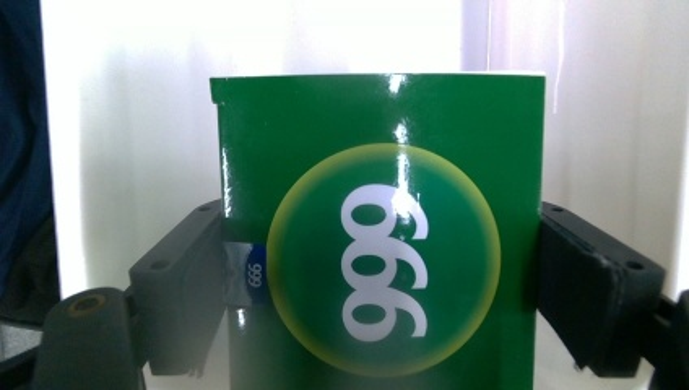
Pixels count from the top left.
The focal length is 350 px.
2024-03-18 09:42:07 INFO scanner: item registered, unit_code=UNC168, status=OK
1. In this picture, how far from the camera is the green box at pixel (382, 236) (centimeters)?
7.8 cm
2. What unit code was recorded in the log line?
UNC168
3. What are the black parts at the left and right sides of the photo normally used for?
They are used to grip and hold objects.
4. How far is the point at (528, 251) from me, looking through this camera (centimeters)?
8.1 cm
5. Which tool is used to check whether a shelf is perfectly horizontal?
A spirit level
6. What is the true 3D distance from the point at (353, 215) to the green box at pixel (382, 236) (centimeters)?
0.8 cm
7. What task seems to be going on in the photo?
Picking up or holding a green box
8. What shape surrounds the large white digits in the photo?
A circle with a yellowish edge
